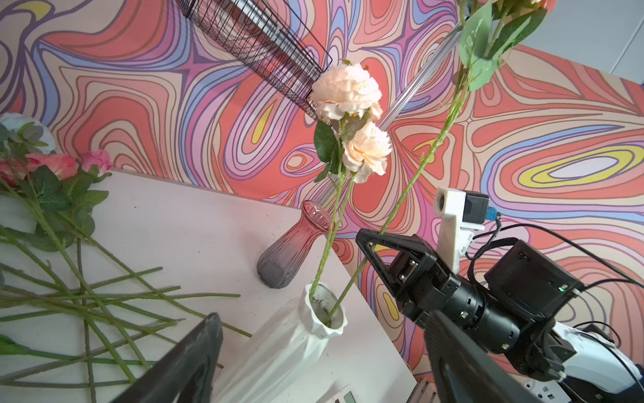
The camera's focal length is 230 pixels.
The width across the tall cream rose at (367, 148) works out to 5.9 centimeters.
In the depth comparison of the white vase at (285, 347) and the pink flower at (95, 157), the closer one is the white vase.
